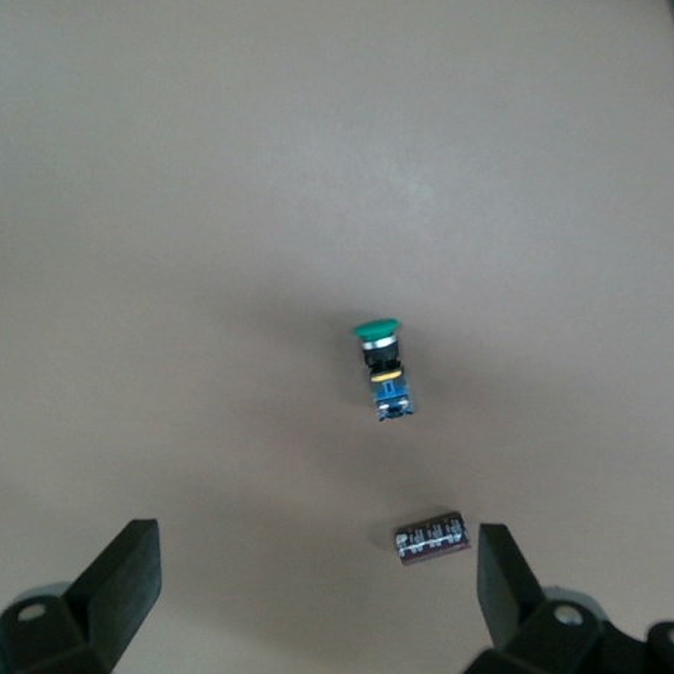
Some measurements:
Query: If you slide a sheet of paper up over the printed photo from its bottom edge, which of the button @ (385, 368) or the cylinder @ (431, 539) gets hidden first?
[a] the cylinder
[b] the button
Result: a
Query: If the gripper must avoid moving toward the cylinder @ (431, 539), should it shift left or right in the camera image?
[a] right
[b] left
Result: b
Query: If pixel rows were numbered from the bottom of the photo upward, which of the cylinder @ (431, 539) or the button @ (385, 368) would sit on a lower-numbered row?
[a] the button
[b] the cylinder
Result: b
